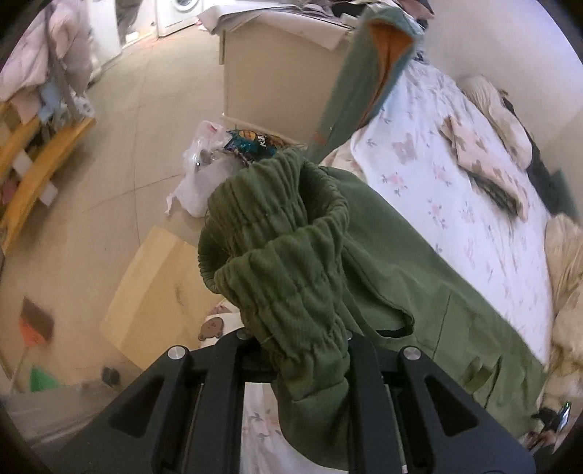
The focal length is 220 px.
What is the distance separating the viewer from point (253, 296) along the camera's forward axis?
0.068 m

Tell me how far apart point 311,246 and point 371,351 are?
4.6 centimetres

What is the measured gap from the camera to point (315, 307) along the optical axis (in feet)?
0.223

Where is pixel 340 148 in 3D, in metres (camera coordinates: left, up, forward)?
(-0.078, 0.139, 0.342)

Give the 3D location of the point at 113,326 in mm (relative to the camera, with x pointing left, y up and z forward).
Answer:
(467, -241, 406)

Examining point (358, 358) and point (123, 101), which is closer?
point (358, 358)

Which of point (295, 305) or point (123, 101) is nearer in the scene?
point (295, 305)

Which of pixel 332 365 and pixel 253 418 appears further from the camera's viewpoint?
pixel 253 418

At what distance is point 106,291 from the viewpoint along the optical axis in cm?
53.1

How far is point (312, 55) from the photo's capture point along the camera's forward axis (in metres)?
0.409

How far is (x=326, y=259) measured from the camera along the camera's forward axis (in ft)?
0.236

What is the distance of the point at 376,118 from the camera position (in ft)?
1.081

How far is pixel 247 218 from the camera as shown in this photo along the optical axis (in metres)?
0.073

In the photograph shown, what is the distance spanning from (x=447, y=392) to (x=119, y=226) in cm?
88.7

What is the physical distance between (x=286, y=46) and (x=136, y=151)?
757 millimetres

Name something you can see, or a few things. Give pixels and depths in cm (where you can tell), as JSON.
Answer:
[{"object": "wooden rack", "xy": [33, 171]}, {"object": "beige cabinet", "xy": [277, 80], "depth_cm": 51.6}, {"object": "cardboard sheet", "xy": [160, 284], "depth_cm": 48.3}, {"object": "olive green pants", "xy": [401, 277]}, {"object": "floral bed sheet", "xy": [456, 175], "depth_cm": 36.8}]

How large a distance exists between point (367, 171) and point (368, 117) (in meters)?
0.107

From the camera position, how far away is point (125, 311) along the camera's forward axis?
432 millimetres
